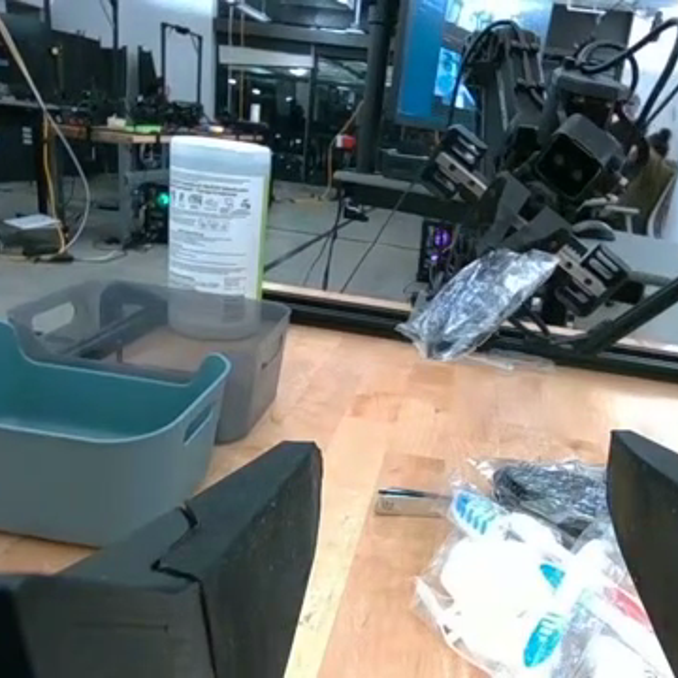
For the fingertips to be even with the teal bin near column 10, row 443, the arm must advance 17.5 centimeters.
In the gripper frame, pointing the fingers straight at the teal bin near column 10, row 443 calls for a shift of 21.2 centimeters left and 9.6 centimeters down.
